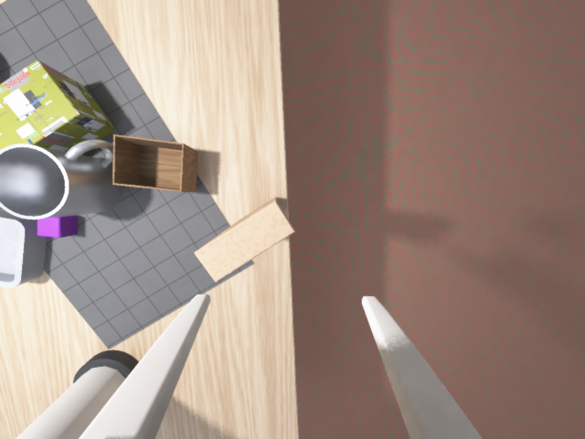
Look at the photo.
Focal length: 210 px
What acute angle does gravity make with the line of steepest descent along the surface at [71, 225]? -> 0°
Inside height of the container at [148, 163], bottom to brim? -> 48 millimeters
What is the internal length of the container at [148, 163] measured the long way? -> 77 millimeters
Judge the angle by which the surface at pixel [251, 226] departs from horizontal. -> 0°
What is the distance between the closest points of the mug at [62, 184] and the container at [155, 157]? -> 8 millimeters
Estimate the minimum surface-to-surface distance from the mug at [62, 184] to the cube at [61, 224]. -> 10 millimeters
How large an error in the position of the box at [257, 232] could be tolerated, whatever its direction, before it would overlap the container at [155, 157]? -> 76 millimeters
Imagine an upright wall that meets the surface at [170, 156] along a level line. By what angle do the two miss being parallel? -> 90°
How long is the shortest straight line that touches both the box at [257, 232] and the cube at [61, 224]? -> 231 millimeters
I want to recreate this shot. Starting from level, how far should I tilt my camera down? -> 82°
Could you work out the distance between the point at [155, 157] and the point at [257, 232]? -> 259 millimeters
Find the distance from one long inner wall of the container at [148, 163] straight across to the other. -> 56 millimeters
